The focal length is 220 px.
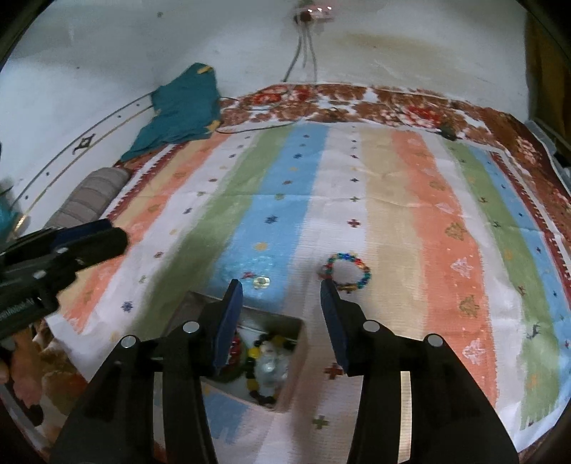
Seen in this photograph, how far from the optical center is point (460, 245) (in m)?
0.283

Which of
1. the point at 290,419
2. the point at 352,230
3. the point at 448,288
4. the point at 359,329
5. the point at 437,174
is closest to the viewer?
the point at 359,329

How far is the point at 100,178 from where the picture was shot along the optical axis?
22.15 inches

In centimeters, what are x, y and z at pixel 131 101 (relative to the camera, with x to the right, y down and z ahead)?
(-84.5, -72.4, 82.3)

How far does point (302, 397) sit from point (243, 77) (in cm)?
121.4

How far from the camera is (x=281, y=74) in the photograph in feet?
2.772

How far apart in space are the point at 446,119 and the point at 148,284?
1048 millimetres

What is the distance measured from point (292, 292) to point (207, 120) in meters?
0.831

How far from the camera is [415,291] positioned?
253mm

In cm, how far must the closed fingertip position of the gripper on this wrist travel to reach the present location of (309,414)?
15.6

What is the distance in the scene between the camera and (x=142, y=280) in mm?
322

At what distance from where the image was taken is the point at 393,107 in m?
0.680

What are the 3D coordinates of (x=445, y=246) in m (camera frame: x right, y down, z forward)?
(0.262, 0.021, 0.289)

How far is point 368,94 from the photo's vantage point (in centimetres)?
73.5

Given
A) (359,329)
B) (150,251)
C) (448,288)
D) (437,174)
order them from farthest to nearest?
(437,174), (150,251), (448,288), (359,329)

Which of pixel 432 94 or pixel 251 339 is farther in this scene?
pixel 432 94

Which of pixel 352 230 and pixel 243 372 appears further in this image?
pixel 352 230

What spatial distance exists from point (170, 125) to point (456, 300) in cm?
107.0

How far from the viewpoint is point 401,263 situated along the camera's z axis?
0.285 m

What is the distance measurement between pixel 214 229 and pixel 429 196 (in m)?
0.424

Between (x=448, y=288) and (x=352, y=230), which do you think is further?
(x=352, y=230)

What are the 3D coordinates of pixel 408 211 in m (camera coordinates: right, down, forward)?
(0.221, -0.039, 0.348)

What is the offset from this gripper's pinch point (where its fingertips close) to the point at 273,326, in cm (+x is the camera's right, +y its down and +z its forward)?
(-1.4, 6.4, 9.5)

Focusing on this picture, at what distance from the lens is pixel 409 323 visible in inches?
8.81

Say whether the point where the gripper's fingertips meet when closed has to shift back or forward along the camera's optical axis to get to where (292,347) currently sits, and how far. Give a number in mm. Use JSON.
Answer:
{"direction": "forward", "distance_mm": 100}

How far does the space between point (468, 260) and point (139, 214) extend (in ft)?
2.324

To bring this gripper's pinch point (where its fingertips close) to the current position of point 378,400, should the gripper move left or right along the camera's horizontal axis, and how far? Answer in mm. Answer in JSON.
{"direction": "right", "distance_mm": 25}
